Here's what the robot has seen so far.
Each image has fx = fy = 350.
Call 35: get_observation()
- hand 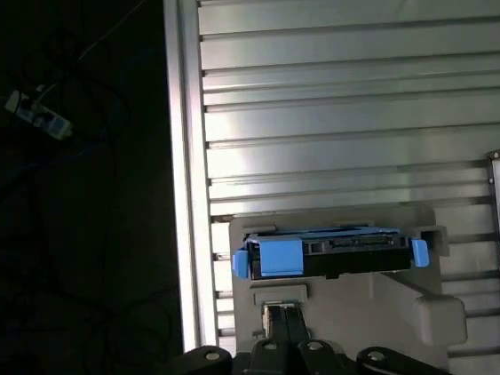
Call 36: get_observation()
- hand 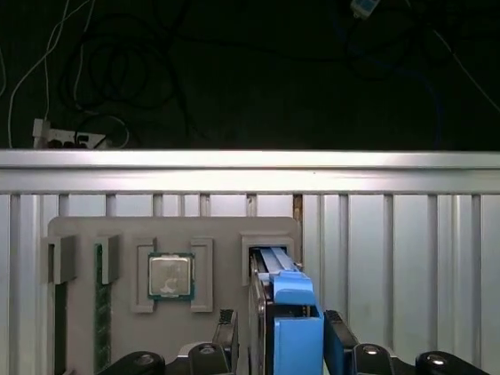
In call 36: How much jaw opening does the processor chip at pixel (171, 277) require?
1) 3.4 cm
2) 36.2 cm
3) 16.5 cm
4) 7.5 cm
1) 3.4 cm
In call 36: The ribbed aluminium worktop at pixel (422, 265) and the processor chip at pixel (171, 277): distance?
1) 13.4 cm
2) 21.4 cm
2) 21.4 cm
